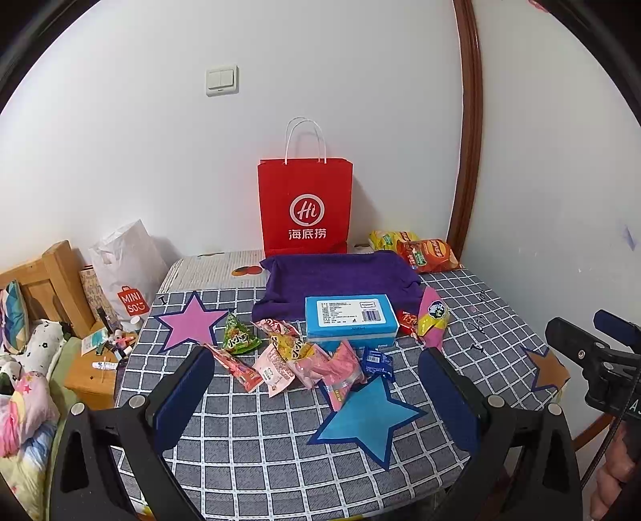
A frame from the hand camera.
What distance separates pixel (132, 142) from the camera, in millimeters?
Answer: 480 mm
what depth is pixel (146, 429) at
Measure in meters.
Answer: 0.053 m
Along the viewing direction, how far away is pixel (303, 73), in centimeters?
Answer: 49.3 cm
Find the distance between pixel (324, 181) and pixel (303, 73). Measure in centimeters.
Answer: 33.2 cm
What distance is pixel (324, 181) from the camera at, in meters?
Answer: 0.554 m
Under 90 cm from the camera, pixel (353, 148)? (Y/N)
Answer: Y
